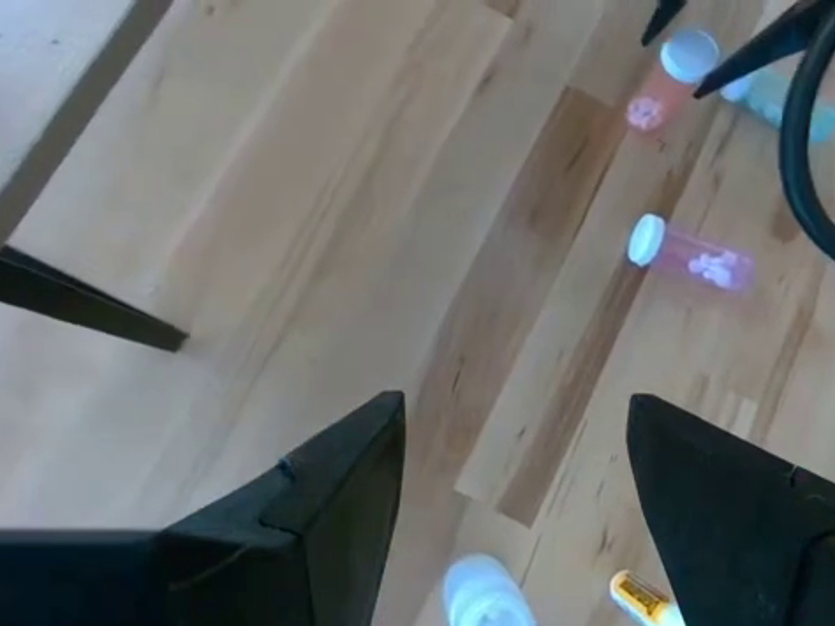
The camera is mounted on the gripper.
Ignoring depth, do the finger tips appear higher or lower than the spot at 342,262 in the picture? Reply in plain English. In the picture, the finger tips appear lower than the spot at 342,262.
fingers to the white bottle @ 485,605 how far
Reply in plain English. The gap from the gripper tips to the white bottle @ 485,605 is around 0.149 meters.
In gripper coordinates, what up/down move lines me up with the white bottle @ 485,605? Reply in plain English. The up/down offset of the white bottle @ 485,605 from the tool axis, in the gripper frame, is 0.127 meters down.
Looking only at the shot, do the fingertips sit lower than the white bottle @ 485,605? No.
